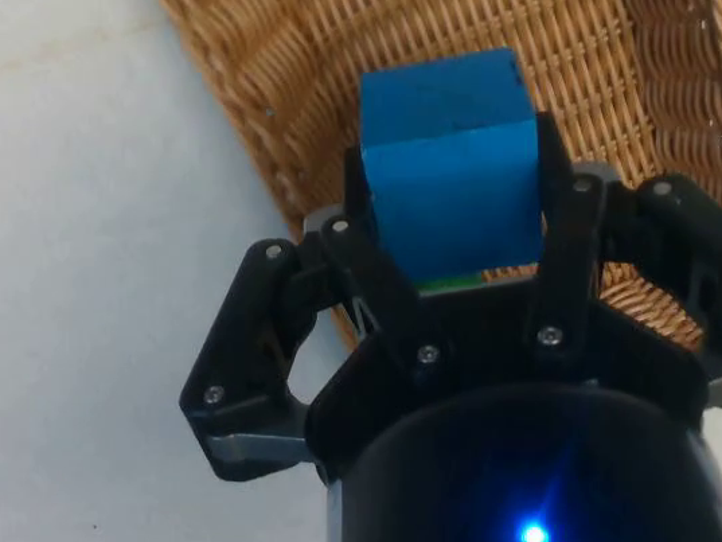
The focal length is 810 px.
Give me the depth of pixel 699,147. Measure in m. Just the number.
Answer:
0.344
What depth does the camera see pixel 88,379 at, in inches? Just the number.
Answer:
17.7
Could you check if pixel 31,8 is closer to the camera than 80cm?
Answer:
yes
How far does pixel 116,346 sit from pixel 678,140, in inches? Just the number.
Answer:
11.6
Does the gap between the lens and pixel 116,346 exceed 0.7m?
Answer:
no
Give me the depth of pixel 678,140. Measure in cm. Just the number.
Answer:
35.5
